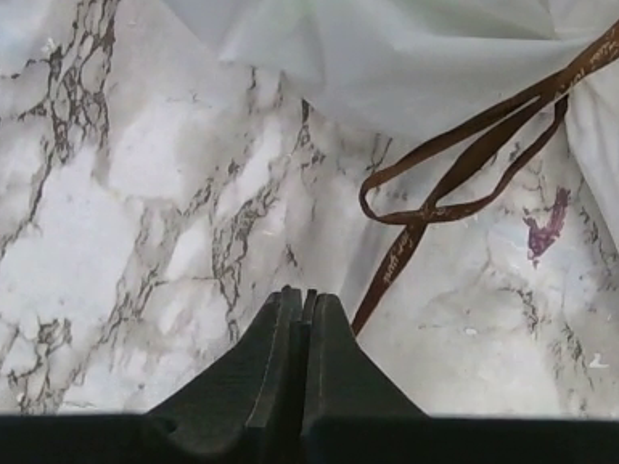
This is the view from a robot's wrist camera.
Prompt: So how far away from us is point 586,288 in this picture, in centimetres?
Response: 21.6 centimetres.

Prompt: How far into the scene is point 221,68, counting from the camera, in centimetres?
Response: 21.7 centimetres.

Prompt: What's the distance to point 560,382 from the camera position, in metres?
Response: 0.216 metres.

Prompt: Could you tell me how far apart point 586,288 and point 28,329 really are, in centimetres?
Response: 19.3 centimetres.

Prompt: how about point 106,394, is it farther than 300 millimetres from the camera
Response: No.

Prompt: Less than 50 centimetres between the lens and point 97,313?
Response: Yes.

